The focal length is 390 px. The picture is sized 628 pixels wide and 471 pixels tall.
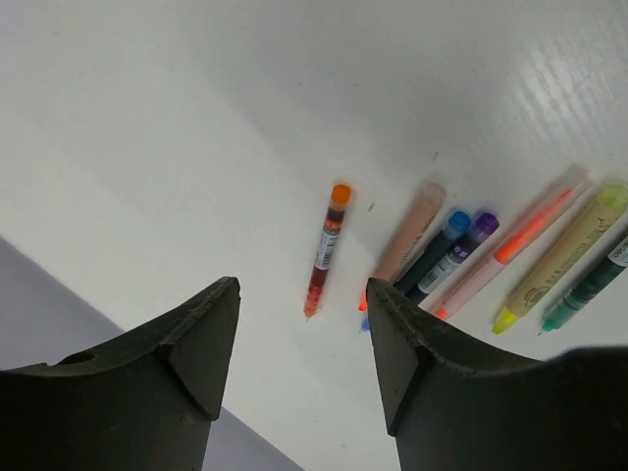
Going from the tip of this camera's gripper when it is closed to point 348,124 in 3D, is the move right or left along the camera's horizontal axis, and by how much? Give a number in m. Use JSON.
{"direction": "right", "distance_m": 0.020}

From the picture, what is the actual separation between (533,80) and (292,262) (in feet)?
0.53

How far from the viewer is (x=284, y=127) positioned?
18.3cm

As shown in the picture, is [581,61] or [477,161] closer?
[581,61]

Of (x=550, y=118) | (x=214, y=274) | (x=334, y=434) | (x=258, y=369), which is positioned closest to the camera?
(x=550, y=118)

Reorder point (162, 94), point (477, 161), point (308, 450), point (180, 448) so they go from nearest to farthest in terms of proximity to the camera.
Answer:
point (180, 448), point (477, 161), point (162, 94), point (308, 450)

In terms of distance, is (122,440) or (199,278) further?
(199,278)

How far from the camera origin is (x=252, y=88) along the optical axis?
175 millimetres

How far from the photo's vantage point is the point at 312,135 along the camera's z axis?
18.1cm

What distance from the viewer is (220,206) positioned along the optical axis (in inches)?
9.24

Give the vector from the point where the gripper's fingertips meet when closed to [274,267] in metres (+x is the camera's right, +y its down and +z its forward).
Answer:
(-0.023, 0.001, 0.107)

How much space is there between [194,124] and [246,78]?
4.4cm

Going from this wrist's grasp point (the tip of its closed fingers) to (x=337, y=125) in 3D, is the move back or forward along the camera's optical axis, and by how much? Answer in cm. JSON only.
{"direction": "forward", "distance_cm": 2.4}

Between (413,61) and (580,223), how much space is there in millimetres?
97

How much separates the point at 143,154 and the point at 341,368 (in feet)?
0.71

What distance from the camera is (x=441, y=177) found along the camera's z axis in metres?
0.17

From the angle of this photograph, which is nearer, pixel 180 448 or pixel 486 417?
pixel 486 417

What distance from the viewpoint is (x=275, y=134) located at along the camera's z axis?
188mm

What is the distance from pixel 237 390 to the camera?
1.378 ft

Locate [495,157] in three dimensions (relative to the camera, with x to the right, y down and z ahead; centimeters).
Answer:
(7.4, -3.5, 15.8)

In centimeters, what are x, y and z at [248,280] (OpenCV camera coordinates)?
(-4.9, 2.8, 27.6)

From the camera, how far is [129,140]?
0.22 meters

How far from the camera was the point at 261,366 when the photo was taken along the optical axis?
0.36 m

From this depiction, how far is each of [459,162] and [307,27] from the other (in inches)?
3.28

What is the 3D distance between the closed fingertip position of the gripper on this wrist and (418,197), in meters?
0.07

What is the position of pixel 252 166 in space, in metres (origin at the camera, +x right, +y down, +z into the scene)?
(-0.034, -0.040, 0.205)

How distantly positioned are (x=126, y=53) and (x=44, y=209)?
0.19 meters
